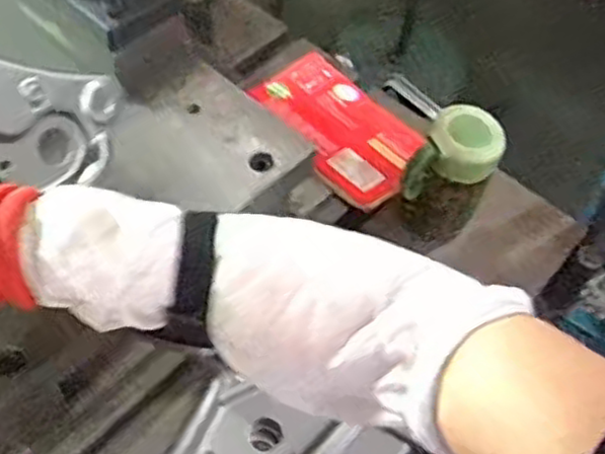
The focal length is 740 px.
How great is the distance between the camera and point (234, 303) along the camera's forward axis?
1.245ft

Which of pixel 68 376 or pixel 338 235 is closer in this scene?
pixel 338 235

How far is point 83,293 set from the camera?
37.4 cm

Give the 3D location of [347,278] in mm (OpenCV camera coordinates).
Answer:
(23, 27, 386)

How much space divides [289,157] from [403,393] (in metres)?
0.295

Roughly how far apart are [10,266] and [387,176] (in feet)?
1.508

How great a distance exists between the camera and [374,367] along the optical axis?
0.369 metres

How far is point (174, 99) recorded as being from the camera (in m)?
0.628

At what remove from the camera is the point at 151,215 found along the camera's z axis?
399 millimetres

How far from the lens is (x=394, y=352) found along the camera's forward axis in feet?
1.188

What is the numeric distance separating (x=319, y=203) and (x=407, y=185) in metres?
0.088

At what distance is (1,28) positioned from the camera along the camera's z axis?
61.8 cm

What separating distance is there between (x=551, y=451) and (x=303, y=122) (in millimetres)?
551

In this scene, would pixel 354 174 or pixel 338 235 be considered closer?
pixel 338 235

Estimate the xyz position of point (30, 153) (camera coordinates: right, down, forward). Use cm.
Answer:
(-17.7, -4.8, 47.8)

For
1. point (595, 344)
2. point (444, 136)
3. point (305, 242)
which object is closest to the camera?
point (305, 242)

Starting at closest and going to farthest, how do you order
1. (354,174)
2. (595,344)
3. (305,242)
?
(305,242), (354,174), (595,344)

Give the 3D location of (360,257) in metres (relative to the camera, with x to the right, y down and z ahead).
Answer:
(0.031, 0.016, 0.397)

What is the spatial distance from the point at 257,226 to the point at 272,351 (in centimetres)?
6.8

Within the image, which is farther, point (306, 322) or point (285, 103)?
point (285, 103)

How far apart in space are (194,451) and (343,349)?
238mm

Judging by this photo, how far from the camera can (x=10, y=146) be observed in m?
0.466

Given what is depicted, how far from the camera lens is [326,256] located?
39.5 cm
